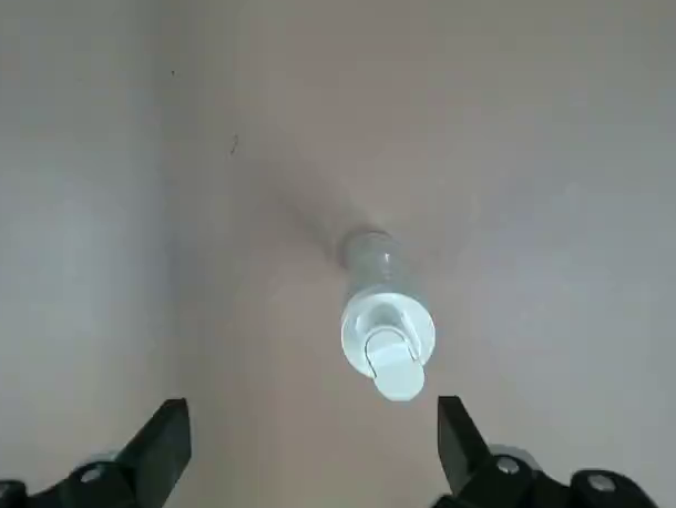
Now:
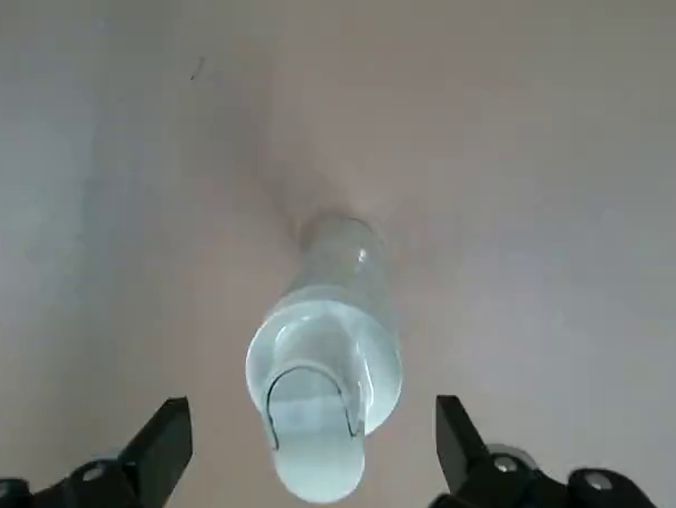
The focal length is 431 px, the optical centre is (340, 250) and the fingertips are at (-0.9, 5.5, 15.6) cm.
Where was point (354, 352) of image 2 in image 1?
[404, 320]
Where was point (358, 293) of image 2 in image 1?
[396, 286]
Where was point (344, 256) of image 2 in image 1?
[376, 261]
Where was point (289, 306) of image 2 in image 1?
[356, 303]
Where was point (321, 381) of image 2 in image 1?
[392, 335]
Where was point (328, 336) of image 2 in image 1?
[386, 313]
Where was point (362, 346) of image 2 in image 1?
[408, 316]
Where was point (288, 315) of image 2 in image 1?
[358, 309]
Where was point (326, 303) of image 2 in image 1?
[378, 296]
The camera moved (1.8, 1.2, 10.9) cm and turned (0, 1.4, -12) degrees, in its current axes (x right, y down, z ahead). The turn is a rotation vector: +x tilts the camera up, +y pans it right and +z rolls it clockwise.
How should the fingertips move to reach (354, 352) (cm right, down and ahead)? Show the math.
Same point in image 1: (404, 320)
Lens distortion: small
Without the rotation = (404, 320) rotated by (0, -1.4, 12) degrees = (377, 330)
Shift in x = 377 - 354 = 23 px
Pixels from centre = 377 - 340 = 37 px
Depth = (focal length × move right - pixels from centre × move ahead) / shift = (431 × 1.8 - 37 × 10.9) / 23 = (775.8 - 403.3) / 23 = 372.5 / 23 = 16.2 cm
Right of the camera = (x - centre x) × depth / focal length = (354 - 340) × 16.2 / 431 = 0.5 cm
Down from the camera = (y - centre y) × depth / focal length = (352 - 250) × 16.2 / 431 = 3.8 cm
Offset = (right, down, depth) - fingertips = (0.5, 3.8, 16.2) - (-0.9, 5.5, 15.6) = (1.4, -1.7, 0.6) cm
If I closed now, would that point be between the fingertips? maybe
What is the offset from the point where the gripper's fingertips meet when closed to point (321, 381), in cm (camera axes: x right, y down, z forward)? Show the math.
Same point in image 1: (392, 335)
Lens distortion: small
Without the rotation = (392, 335) rotated by (0, -1.4, 12) degrees = (363, 343)
Shift in x = 363 - 321 = 42 px
Pixels from centre = 363 - 340 = 23 px
Depth = (focal length × move right - pixels from centre × move ahead) / shift = (431 × 1.8 - 23 × 10.9) / 42 = (775.8 - 250.7) / 42 = 525.1 / 42 = 12.5 cm
Right of the camera = (x - centre x) × depth / focal length = (321 - 340) × 12.5 / 431 = -0.6 cm
Down from the camera = (y - centre y) × depth / focal length = (381 - 250) × 12.5 / 431 = 3.8 cm
Offset = (right, down, depth) - fingertips = (-0.6, 3.8, 12.5) - (-0.9, 5.5, 15.6) = (0.3, -1.7, -3.1) cm
If I closed now, would that point be between the fingertips? no
